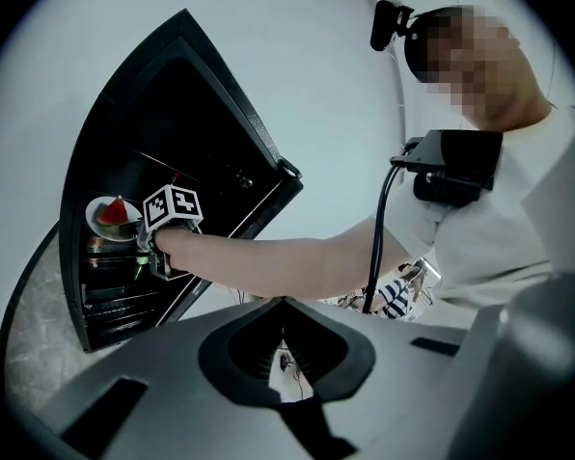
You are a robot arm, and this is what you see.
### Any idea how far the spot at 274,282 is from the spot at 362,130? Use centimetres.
Close to 173.0 centimetres.

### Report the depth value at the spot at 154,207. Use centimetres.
About 18.7 centimetres from the camera.

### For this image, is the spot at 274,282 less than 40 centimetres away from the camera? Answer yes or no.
Yes

